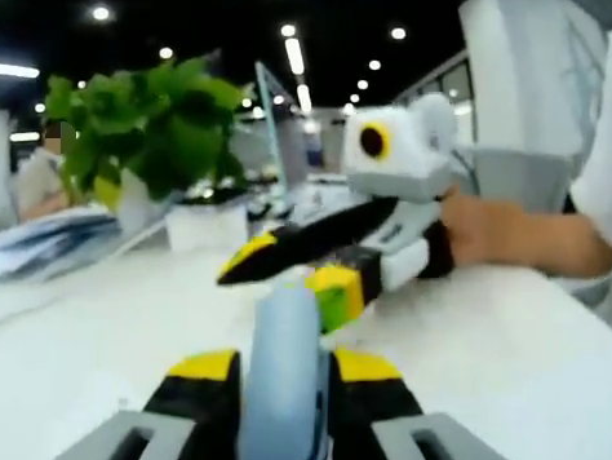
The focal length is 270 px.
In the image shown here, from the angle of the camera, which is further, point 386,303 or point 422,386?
point 386,303

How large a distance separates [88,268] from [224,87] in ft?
0.985

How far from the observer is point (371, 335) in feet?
0.500

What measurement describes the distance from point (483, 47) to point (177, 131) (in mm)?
2931

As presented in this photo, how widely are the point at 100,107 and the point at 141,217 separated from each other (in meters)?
0.172

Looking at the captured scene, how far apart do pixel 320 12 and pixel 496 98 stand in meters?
2.411

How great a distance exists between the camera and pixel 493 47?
5.404 feet

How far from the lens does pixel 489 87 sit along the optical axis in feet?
6.409

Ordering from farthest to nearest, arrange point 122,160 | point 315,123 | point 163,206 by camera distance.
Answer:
1. point 315,123
2. point 163,206
3. point 122,160

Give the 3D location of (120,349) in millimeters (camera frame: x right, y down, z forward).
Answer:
(-112, 74, 129)

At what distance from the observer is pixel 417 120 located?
0.162 m

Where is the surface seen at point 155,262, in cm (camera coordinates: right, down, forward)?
(-16.6, 3.7, 27.3)

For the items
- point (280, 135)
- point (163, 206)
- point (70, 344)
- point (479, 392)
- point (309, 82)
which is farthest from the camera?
point (309, 82)

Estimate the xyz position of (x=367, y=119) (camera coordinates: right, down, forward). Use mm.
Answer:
(44, -77, 180)

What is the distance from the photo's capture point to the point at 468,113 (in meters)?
3.219

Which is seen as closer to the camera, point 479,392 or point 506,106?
point 479,392

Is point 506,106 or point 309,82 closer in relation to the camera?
point 506,106

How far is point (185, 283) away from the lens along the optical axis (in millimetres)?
225

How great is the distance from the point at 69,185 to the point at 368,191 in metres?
0.405

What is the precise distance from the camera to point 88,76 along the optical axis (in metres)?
2.997

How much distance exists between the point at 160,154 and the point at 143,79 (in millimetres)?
132

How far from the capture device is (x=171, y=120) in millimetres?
273

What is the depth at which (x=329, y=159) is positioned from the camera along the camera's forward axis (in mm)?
6325
